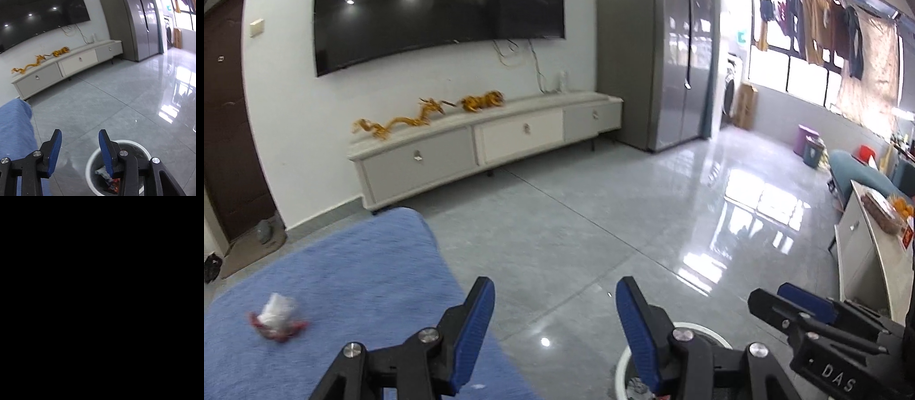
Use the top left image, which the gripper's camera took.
The camera depth at the spot at pixel (x=23, y=80) is 110.6 centimeters.
From the spot at pixel (x=131, y=82) to the spot at pixel (x=43, y=122) it is 108.0 centimeters.
distance from the bin at (x=100, y=181) to the spot at pixel (x=98, y=112) is roughly 63.7 centimeters
The estimated depth of the bin at (x=100, y=181) from the camera is 39.6 centimeters.
